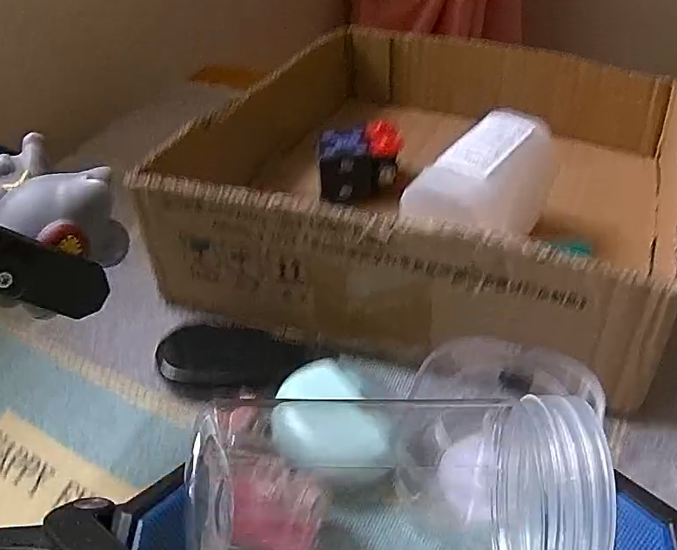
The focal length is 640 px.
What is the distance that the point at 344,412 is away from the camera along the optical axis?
0.415ft

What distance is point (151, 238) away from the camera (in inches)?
12.28

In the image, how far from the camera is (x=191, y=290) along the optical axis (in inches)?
12.78

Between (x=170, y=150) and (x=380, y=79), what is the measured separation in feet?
0.70

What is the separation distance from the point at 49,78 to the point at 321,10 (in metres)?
0.47

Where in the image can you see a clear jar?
(401, 499)

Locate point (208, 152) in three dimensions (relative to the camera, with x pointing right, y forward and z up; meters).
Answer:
(-0.072, 0.348, 0.067)

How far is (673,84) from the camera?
384mm

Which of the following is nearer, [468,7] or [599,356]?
[599,356]

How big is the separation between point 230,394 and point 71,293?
0.442ft

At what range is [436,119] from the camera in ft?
1.53

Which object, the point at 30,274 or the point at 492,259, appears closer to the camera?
the point at 30,274

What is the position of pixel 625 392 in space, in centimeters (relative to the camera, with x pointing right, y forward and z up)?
(11.9, 24.8, -4.8)

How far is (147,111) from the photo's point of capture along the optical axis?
0.53m

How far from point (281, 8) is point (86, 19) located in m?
0.32

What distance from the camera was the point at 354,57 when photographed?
470 millimetres

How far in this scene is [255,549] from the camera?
0.11m

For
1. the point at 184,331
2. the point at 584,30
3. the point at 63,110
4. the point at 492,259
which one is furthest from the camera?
the point at 584,30
